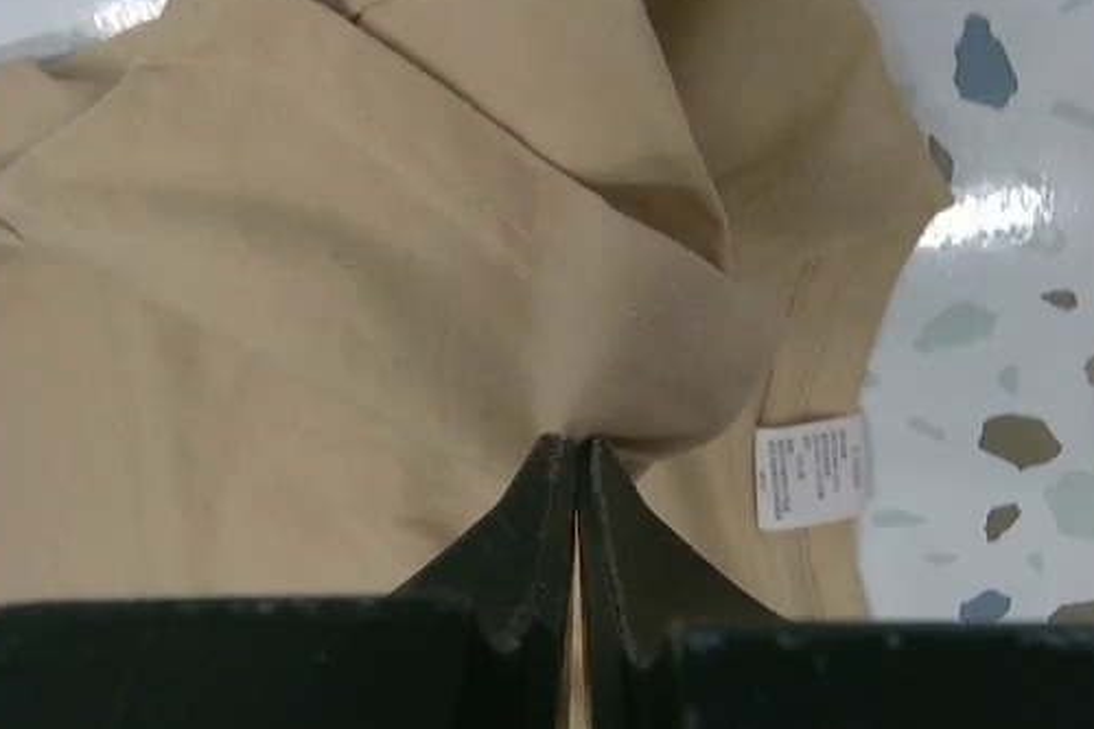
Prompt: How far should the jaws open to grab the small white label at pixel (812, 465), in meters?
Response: Around 0.031 m.

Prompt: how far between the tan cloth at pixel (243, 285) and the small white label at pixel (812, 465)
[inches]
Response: Around 6.3 in.

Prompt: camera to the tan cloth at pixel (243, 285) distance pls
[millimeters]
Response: Around 221 mm.

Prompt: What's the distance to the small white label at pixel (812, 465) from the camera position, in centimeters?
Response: Around 24.2 cm.

